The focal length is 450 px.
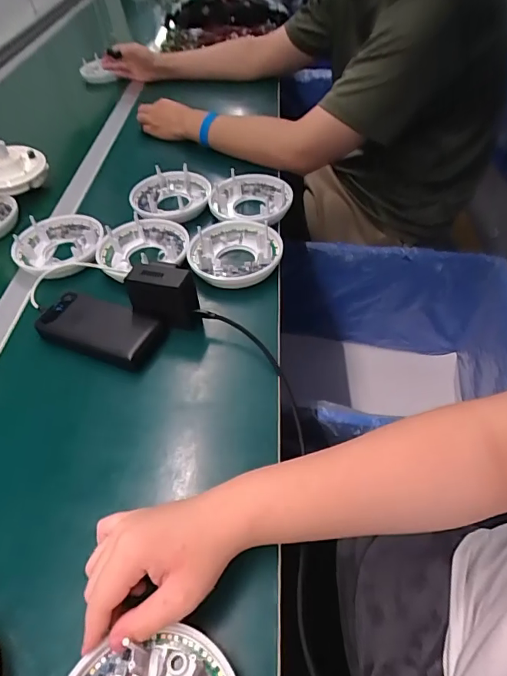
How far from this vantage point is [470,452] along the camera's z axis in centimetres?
36.4

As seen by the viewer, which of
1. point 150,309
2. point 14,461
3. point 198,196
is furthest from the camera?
point 198,196

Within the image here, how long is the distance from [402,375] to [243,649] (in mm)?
785

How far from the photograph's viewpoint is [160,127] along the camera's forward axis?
90.3 centimetres

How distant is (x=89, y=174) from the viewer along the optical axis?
1.062m

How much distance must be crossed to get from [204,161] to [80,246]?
0.285 meters

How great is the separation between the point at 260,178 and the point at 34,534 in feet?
1.925

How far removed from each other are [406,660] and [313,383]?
639 millimetres

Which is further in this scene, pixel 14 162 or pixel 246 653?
pixel 14 162

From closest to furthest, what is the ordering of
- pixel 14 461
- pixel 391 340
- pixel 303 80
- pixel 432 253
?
pixel 14 461 → pixel 432 253 → pixel 391 340 → pixel 303 80

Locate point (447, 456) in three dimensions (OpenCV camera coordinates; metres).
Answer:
(0.157, 0.096, 0.366)

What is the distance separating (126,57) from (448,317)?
0.954 metres

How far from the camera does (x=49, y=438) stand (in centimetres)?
47.8

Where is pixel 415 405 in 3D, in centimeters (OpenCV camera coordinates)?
(36.3, 15.1, 101.5)

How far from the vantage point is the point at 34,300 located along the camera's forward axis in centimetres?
59.7

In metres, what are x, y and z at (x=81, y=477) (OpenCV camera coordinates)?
(-0.169, 0.137, 0.444)

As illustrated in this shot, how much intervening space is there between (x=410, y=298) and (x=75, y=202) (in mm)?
843

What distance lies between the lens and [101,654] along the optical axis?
329 mm

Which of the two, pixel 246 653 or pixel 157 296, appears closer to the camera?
pixel 246 653

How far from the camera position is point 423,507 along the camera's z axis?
0.361 metres

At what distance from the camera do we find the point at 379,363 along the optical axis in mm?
1040

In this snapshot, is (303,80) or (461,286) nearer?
(461,286)

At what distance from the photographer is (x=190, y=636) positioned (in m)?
0.333
